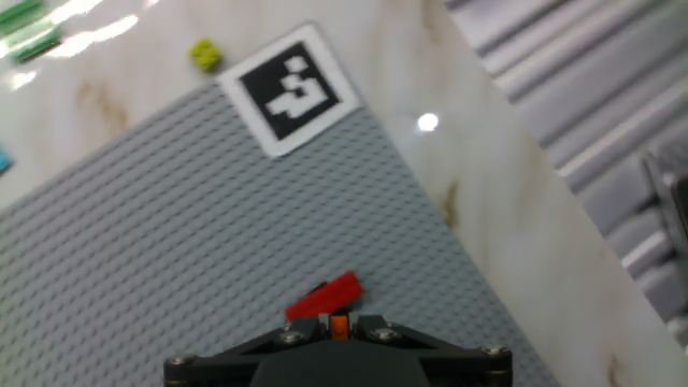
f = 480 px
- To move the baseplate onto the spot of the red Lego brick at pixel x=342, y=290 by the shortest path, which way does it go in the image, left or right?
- Right.
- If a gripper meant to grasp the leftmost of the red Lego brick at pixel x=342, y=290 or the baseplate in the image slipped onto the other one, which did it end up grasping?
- The red Lego brick.
